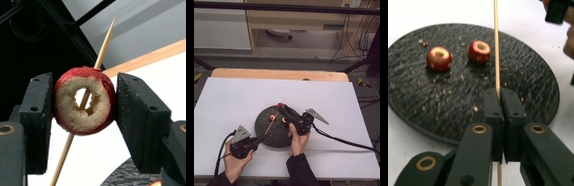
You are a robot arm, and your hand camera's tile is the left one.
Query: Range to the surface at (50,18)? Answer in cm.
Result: Roughly 134.4 centimeters
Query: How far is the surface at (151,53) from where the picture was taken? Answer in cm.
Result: Roughly 51.1 centimeters
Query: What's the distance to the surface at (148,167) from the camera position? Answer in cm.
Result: Roughly 8.1 centimeters
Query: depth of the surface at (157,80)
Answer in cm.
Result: Roughly 37.2 centimeters
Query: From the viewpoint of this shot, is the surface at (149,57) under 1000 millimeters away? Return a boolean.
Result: True
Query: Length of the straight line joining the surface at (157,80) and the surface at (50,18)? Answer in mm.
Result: Roughly 1122 millimeters
